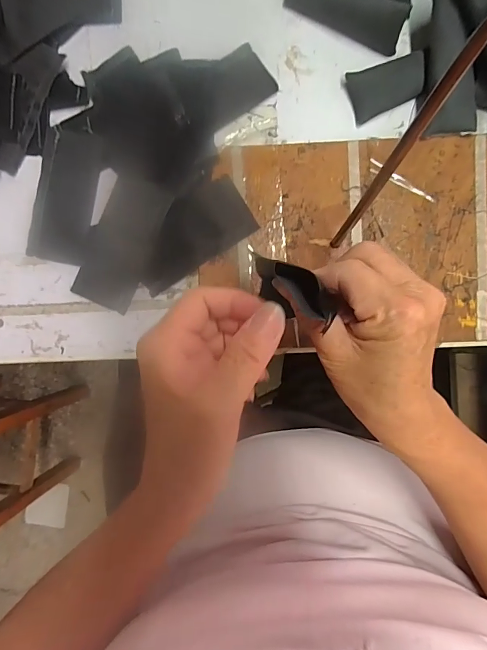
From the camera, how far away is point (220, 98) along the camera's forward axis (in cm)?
34.1

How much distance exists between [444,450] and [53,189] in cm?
37.2

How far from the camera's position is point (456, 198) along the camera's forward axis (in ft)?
1.085

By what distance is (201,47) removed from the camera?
34.7cm

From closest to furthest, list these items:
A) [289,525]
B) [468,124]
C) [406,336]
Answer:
[406,336]
[289,525]
[468,124]

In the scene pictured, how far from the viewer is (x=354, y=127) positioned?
345 millimetres

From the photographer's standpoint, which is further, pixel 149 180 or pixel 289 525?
pixel 149 180

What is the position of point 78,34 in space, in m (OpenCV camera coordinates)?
(-0.148, -0.262, 0.350)

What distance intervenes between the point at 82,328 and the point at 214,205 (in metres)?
0.161

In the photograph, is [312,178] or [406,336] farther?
[312,178]

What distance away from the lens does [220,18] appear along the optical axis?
1.146 feet

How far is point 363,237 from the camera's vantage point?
33.4cm

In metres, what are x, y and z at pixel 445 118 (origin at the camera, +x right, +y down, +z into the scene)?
(0.168, -0.172, 0.319)

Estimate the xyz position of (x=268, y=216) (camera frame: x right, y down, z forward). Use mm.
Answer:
(22, -94, 336)

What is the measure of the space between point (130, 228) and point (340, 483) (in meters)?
0.279

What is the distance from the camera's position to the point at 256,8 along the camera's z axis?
0.349m

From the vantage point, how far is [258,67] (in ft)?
1.128

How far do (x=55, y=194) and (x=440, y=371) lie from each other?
0.949 metres

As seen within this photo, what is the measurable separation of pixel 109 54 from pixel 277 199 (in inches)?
7.90

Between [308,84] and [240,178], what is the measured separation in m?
0.109

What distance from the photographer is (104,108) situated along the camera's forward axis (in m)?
0.348

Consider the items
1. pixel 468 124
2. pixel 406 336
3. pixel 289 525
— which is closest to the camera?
pixel 406 336
